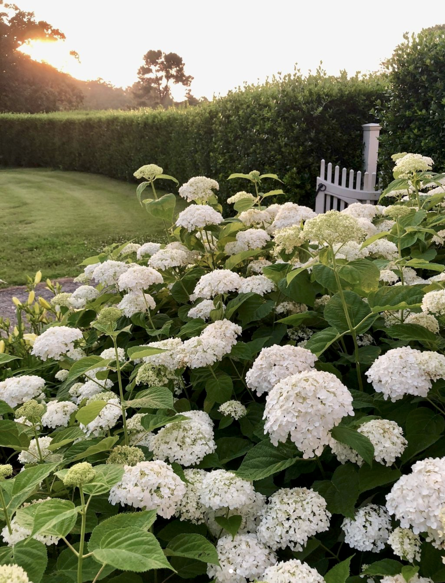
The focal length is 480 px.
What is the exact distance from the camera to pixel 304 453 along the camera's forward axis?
115 cm

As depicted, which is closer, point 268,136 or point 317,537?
point 317,537

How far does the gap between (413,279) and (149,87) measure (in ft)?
195

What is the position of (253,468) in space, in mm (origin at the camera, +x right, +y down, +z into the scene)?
(79, 457, 1231)

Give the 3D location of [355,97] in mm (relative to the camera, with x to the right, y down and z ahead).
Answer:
(2236, -3263, 8008)

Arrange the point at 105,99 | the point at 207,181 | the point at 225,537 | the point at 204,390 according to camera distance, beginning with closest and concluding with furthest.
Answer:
the point at 225,537, the point at 204,390, the point at 207,181, the point at 105,99

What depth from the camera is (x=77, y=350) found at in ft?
7.72

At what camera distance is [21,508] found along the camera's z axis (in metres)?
1.09

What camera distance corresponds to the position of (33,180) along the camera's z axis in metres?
17.6

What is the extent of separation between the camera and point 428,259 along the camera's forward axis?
2250 millimetres

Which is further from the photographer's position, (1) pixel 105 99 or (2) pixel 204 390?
(1) pixel 105 99

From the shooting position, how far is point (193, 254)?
257cm

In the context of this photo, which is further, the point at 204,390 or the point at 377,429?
the point at 204,390

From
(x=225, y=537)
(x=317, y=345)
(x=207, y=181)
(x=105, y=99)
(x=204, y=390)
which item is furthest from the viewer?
(x=105, y=99)

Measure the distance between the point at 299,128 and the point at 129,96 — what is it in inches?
2796

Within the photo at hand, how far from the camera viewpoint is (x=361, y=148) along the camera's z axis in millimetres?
8078

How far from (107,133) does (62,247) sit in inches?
341

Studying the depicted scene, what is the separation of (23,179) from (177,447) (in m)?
18.4

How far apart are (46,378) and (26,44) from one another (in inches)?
1625

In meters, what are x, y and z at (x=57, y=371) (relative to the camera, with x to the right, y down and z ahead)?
(-0.97, 0.47, 2.79)

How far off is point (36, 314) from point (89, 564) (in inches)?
107

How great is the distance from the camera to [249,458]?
50.4 inches

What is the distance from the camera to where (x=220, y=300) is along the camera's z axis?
200 cm
